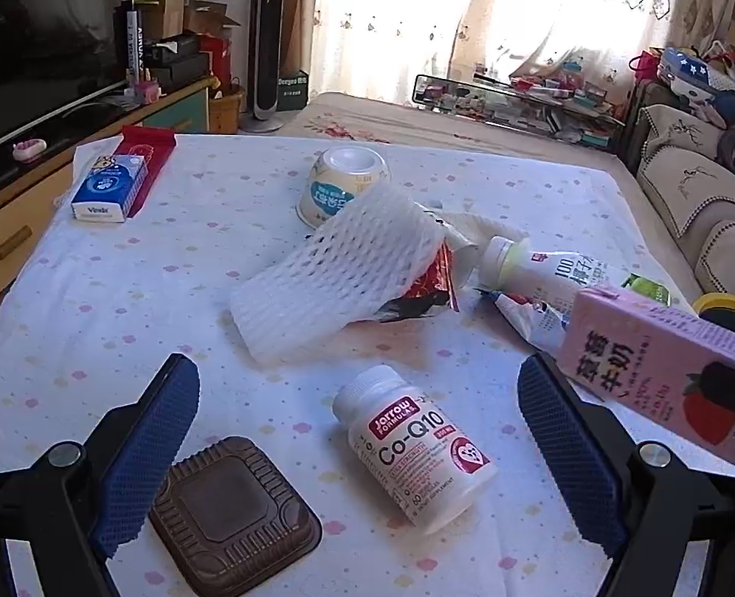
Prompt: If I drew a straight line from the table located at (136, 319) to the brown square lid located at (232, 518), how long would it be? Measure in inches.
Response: 6.6 inches

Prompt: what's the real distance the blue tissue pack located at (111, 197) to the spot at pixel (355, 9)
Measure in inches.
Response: 104.9 inches

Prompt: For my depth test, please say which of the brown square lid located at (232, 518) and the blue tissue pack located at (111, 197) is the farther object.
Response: the blue tissue pack

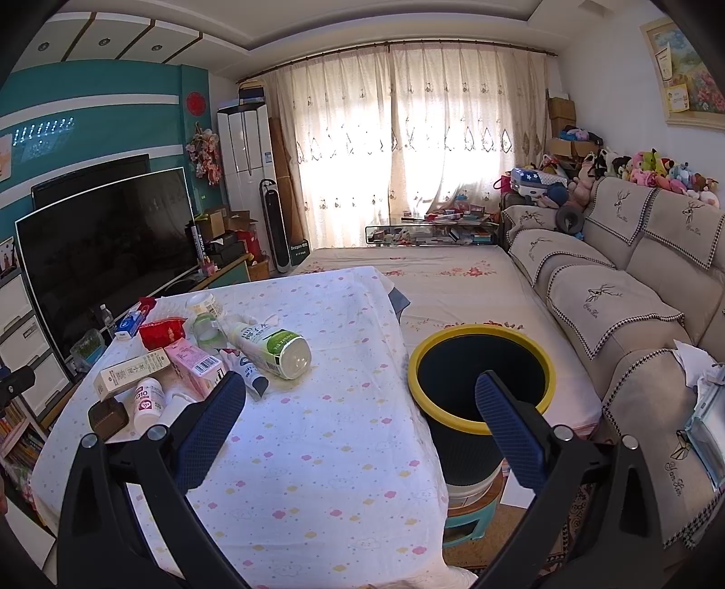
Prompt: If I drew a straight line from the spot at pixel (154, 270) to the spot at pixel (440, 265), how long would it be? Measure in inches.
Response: 83.1 inches

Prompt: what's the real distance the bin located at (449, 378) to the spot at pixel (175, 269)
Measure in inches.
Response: 81.8 inches

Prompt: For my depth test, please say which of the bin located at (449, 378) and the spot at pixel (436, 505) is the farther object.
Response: the bin located at (449, 378)

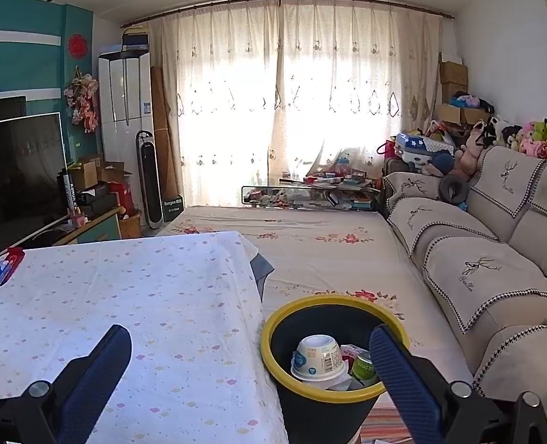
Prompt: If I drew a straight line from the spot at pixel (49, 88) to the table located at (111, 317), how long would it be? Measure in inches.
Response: 98.0 inches

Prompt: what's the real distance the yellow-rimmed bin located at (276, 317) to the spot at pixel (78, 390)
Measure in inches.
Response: 16.5 inches

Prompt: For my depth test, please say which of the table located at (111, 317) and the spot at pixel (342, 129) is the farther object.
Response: the spot at pixel (342, 129)

